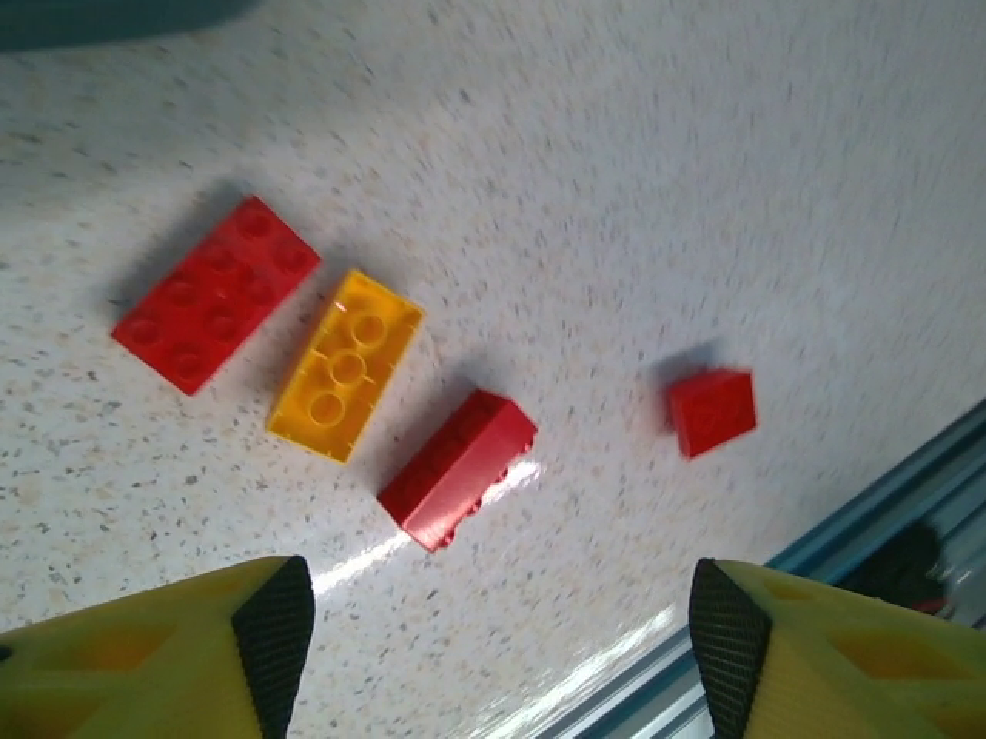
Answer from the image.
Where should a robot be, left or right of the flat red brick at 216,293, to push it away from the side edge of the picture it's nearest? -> Left.
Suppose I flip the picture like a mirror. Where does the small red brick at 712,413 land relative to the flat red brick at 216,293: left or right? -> Left.
